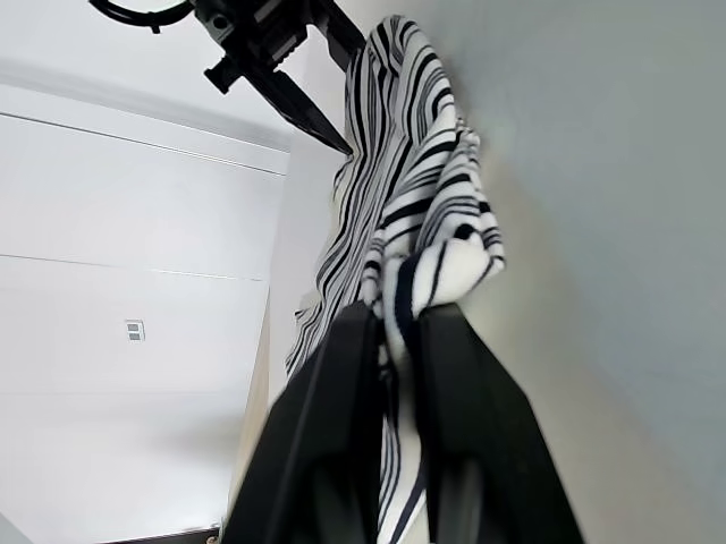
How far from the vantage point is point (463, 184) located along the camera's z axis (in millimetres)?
95

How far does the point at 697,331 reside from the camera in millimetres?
70

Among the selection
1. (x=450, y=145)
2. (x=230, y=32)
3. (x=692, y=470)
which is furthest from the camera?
(x=230, y=32)

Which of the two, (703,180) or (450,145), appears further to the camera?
(450,145)

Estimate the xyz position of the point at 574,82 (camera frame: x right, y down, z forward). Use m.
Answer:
(0.057, -0.060, 0.099)

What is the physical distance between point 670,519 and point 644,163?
0.260 ft

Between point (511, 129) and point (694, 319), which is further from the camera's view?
point (511, 129)

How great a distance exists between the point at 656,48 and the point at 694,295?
0.061 m

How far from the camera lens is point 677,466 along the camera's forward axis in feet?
0.232

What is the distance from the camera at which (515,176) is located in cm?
11.2

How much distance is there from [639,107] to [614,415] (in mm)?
76

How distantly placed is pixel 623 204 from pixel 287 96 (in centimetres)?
21.7

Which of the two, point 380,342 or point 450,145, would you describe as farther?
point 450,145

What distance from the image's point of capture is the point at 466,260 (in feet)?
0.258

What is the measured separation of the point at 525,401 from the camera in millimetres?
63

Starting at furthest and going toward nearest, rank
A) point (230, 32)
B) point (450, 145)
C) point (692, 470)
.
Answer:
1. point (230, 32)
2. point (450, 145)
3. point (692, 470)

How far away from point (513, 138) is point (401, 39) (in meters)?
0.094

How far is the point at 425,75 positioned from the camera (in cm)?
14.5

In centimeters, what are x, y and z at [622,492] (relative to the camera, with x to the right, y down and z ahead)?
(5.7, 4.7, 7.9)

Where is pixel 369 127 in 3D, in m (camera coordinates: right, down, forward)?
(-0.004, -0.093, 0.195)

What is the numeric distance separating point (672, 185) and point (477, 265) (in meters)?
0.046

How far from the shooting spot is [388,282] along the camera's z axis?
80 mm

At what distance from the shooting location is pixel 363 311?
0.074 metres
